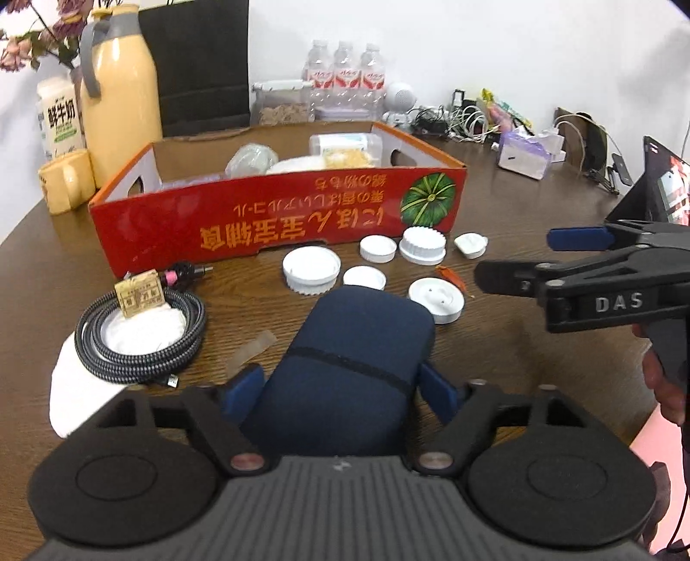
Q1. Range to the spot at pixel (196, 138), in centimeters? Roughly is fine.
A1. 37

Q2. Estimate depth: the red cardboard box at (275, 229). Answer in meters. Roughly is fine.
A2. 0.25

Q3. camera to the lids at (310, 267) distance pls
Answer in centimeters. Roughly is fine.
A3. 23

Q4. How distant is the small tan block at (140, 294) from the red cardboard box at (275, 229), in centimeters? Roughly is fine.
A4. 12

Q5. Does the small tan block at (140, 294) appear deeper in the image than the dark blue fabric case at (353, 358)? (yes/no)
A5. yes

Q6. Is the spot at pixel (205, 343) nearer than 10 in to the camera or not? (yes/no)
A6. yes

